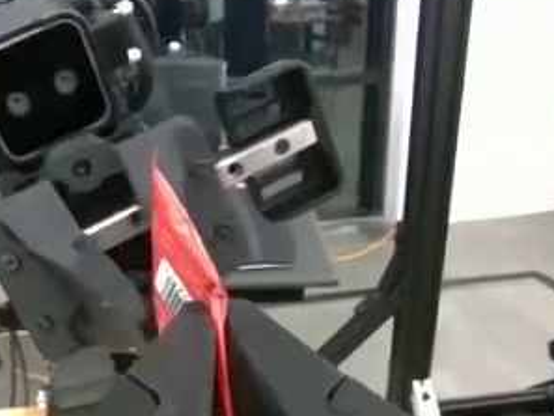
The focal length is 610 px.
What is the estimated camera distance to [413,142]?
643mm

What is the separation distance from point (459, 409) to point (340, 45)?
9.547 ft

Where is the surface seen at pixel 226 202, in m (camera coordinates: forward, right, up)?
(0.221, -0.019, 0.002)

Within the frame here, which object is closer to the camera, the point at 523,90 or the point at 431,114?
the point at 431,114

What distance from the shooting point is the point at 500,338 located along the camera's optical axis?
8.353 feet

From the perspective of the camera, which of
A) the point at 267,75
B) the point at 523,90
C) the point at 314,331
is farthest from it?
the point at 523,90

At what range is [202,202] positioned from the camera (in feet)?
0.704

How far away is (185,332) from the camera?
8.6 cm

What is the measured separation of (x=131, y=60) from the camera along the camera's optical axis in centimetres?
23.1

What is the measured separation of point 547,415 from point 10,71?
31.65 inches

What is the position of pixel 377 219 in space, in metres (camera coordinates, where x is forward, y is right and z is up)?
(3.861, 0.588, -0.071)

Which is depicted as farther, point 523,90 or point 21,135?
point 523,90

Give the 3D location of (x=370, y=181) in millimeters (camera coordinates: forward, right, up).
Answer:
(3764, 529, 152)

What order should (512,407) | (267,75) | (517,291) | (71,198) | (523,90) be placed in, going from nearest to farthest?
(71,198)
(267,75)
(512,407)
(517,291)
(523,90)

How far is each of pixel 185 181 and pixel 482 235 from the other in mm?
3474

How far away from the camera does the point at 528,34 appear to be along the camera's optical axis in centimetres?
315.7

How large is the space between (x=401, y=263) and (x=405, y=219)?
47 mm

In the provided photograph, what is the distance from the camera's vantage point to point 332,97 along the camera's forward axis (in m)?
3.538

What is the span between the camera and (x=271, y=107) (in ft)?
0.786

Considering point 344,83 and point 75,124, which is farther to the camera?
point 344,83

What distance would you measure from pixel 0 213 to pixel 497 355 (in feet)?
8.179

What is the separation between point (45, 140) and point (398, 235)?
0.494m

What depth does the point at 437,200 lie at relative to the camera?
650mm
